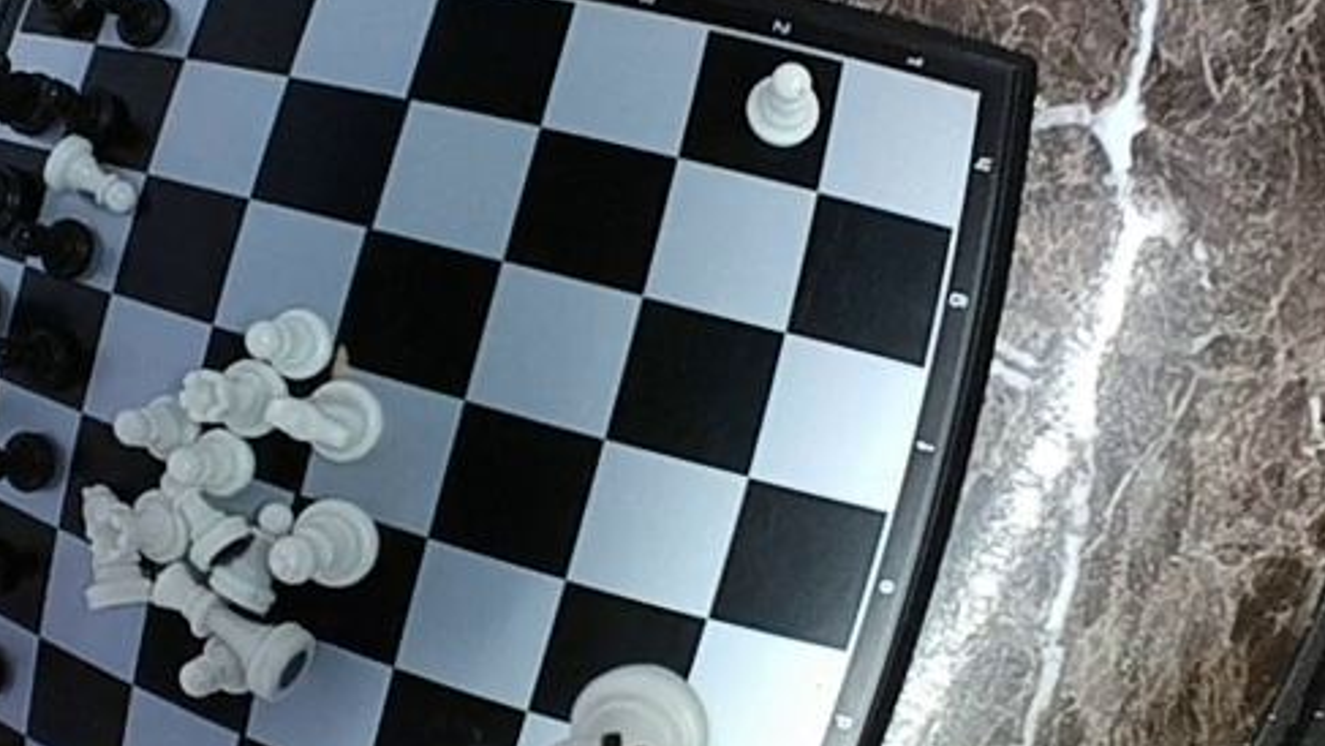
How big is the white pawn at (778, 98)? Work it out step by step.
Real size: about 1.6 cm
Opposite edges: (760, 80), (812, 132)
Size in pixels = sqrt((812 - 760)^2 + (132 - 80)^2) = 74 px
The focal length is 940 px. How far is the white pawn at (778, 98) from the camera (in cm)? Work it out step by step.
Depth = focal length * real size / size in pixels = 940 * 1.6 / 74 = 20.3 cm
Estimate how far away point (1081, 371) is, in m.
0.196
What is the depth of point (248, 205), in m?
0.217
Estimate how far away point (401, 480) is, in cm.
20.2
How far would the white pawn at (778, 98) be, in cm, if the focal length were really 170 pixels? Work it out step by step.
Depth = focal length * real size / size in pixels = 170 * 1.6 / 74 = 3.7 cm
